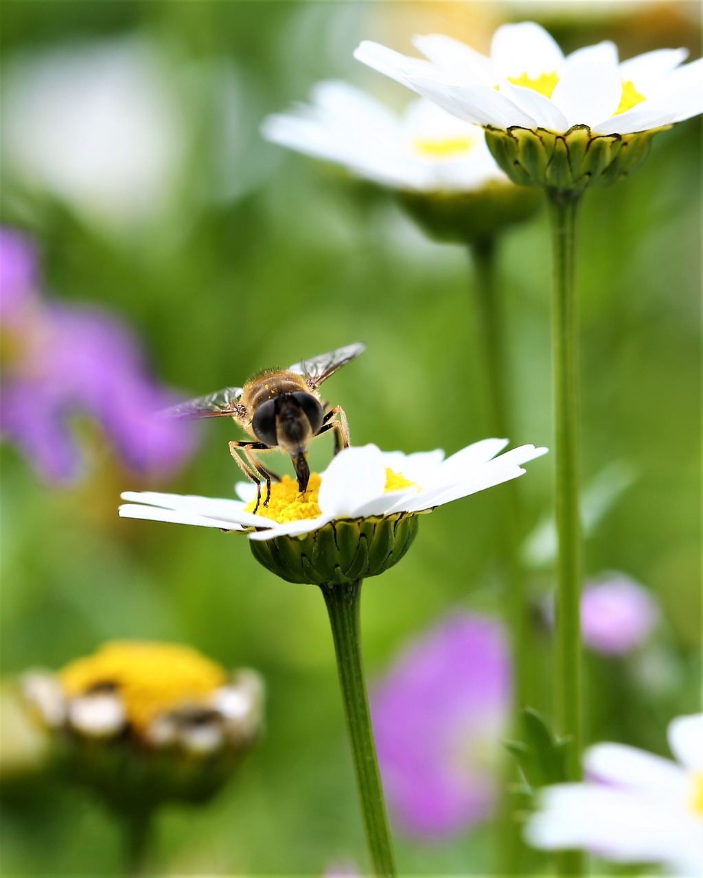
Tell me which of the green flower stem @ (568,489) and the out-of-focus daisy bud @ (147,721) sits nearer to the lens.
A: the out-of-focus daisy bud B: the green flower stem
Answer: B
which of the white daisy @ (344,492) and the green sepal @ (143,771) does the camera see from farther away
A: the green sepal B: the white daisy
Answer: A
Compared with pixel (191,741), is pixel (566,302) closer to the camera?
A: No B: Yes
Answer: B
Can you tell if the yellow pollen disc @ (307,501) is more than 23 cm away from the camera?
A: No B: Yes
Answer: A
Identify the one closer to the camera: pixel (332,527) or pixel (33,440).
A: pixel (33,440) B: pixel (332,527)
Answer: B
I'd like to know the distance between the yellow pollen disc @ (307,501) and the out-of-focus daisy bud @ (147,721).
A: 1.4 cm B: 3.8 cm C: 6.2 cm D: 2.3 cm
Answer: B
